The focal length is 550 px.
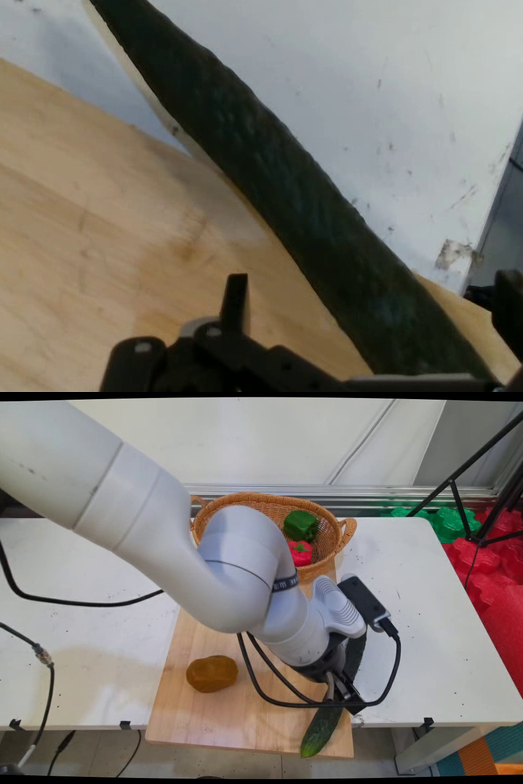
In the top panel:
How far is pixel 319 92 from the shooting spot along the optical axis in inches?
11.46

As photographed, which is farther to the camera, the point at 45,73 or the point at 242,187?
the point at 45,73

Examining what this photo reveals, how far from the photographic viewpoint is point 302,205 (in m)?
0.224

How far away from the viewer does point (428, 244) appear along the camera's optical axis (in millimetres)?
274

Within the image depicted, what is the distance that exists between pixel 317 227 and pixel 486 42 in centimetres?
15.6

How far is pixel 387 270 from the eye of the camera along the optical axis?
0.220 metres

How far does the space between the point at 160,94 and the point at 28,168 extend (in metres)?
0.073

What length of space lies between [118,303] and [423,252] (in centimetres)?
14.8

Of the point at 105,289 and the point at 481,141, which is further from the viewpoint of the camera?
the point at 481,141

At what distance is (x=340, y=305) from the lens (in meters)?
0.224

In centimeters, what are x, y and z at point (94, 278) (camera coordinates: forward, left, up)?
(25.2, 7.6, -3.8)

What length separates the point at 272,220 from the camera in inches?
9.20

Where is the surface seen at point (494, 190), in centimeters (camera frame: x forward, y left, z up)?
(28.0, -11.8, 0.3)

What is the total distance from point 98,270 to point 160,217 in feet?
0.119

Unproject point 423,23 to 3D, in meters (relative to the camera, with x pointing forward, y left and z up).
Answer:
(0.299, -0.087, 0.094)

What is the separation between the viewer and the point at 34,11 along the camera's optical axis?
0.300 metres

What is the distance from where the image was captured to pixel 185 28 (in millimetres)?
299

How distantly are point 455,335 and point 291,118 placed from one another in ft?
0.440

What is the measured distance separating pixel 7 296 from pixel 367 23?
0.743 feet

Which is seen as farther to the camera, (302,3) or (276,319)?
(302,3)

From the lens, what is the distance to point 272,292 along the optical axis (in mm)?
250
